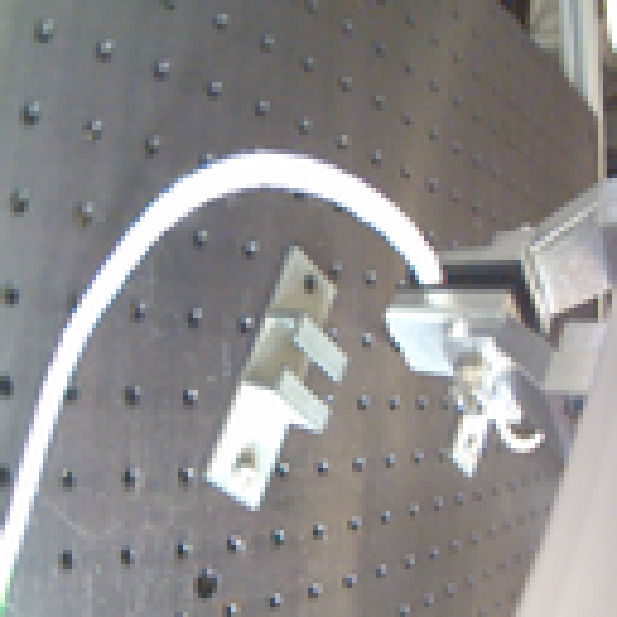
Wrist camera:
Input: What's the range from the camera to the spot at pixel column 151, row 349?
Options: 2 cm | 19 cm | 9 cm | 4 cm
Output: 19 cm
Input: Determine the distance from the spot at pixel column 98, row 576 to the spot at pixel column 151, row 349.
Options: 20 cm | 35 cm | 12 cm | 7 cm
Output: 7 cm
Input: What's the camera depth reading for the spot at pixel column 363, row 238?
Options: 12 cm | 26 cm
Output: 26 cm
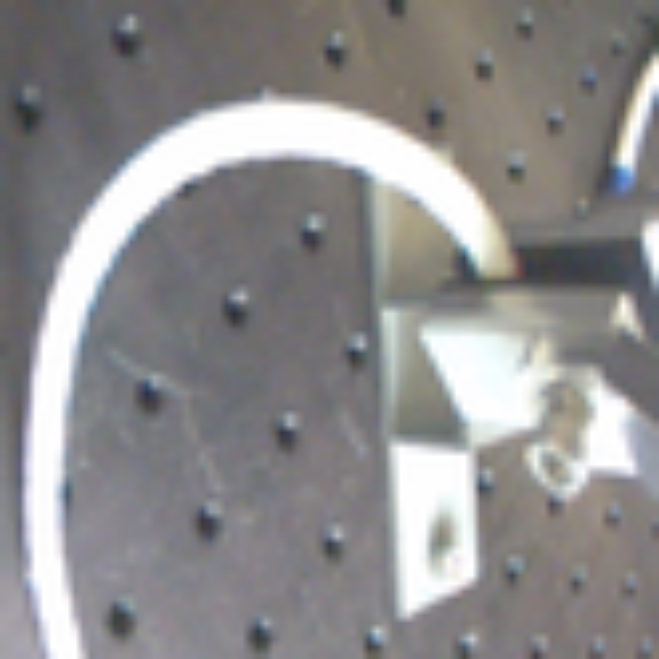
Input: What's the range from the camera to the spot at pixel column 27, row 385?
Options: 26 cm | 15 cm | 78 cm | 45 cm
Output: 15 cm
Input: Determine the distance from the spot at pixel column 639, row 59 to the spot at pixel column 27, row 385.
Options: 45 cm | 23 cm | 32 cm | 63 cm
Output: 23 cm
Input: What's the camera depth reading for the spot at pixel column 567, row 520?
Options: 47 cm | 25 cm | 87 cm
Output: 25 cm
